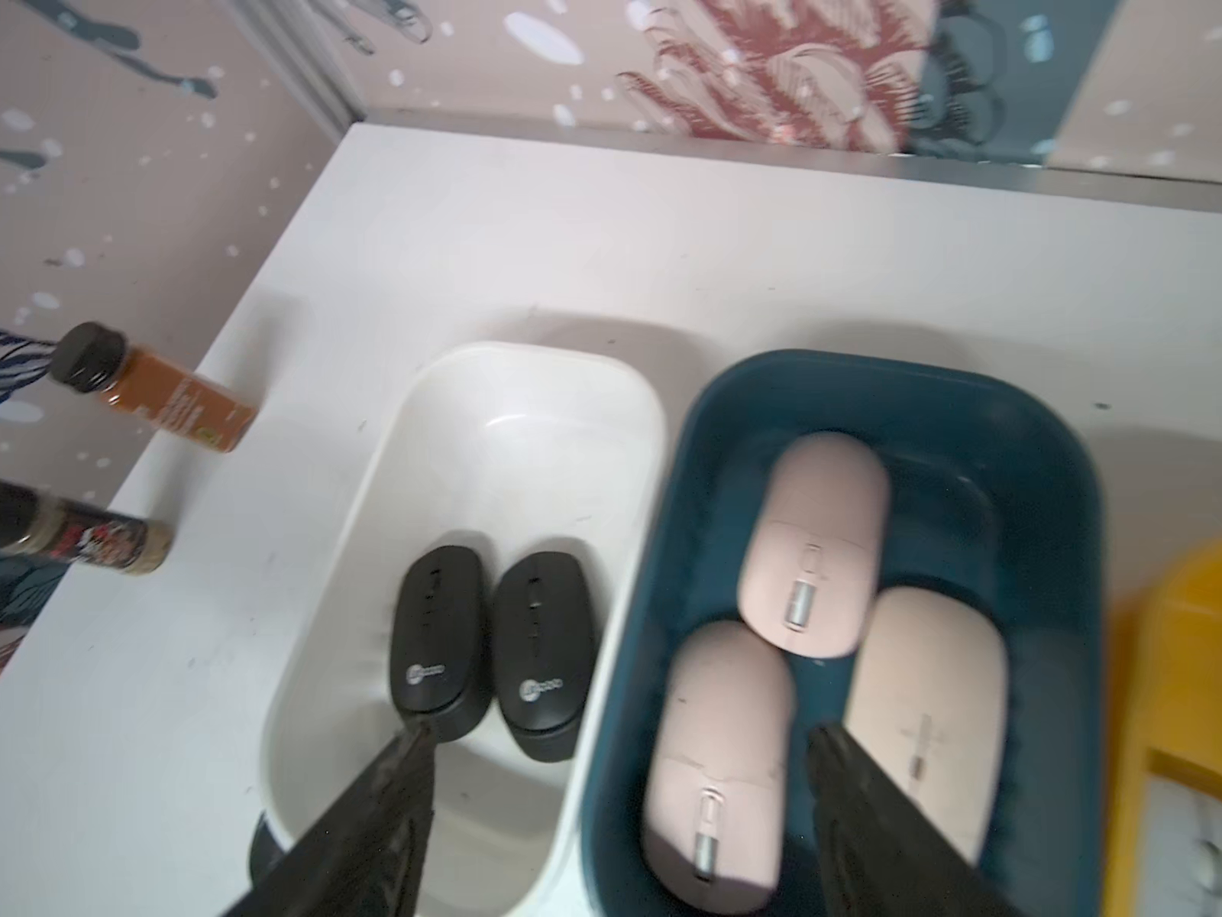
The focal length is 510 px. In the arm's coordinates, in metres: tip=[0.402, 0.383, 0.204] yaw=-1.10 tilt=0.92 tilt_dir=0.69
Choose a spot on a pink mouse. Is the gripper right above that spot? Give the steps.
Pink mouse: pixel (811, 565)
Where the gripper would land: (714, 721)
Gap right in the image ~ 0.049 m
Gap up in the image ~ 0.061 m
Image right, in the arm's axes = (cos(yaw), sin(yaw)) = (cos(-1.10), sin(-1.10)) = (0.454, -0.891)
Image up, in the arm's axes = (-sin(yaw), cos(yaw)) = (0.891, 0.454)
Move = gap right * image right + gap up * image up = 0.049 * (0.454, -0.891) + 0.061 * (0.891, 0.454) = (0.077, -0.016) m
New position = tip + move = (0.402, 0.383) + (0.077, -0.016) = (0.479, 0.367) m
Distance to move = sqrt(0.077**2 + (-0.016)**2) = 0.079 m
Lined up (within 0.02 m)? 0.079 >= 0.02, so no
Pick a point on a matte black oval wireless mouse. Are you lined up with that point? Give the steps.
Matte black oval wireless mouse: pixel (439, 632)
Where the gripper would land: (714, 721)
Gap right in the image ~ -0.147 m
Gap up in the image ~ 0.038 m
Image right, in the arm's axes = (cos(yaw), sin(yaw)) = (cos(-1.10), sin(-1.10)) = (0.454, -0.891)
Image up, in the arm's axes = (-sin(yaw), cos(yaw)) = (0.891, 0.454)
Move = gap right * image right + gap up * image up = -0.147 * (0.454, -0.891) + 0.038 * (0.891, 0.454) = (-0.033, 0.148) m
New position = tip + move = (0.402, 0.383) + (-0.033, 0.148) = (0.369, 0.531) m
Distance to move = sqrt((-0.033)**2 + 0.148**2) = 0.152 m
Lined up (within 0.02 m)? 0.152 >= 0.02, so no
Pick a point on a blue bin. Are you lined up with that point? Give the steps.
Blue bin: pixel (994, 504)
Where the gripper would land: (714, 721)
Gap right in the image ~ 0.139 m
Gap up in the image ~ 0.090 m
Image right, in the arm's axes = (cos(yaw), sin(yaw)) = (cos(-1.10), sin(-1.10)) = (0.454, -0.891)
Image up, in the arm's axes = (-sin(yaw), cos(yaw)) = (0.891, 0.454)
Move = gap right * image right + gap up * image up = 0.139 * (0.454, -0.891) + 0.090 * (0.891, 0.454) = (0.143, -0.083) m
New position = tip + move = (0.402, 0.383) + (0.143, -0.083) = (0.545, 0.300) m
Distance to move = sqrt(0.143**2 + (-0.083)**2) = 0.165 m
Lined up (within 0.02 m)? 0.165 >= 0.02, so no
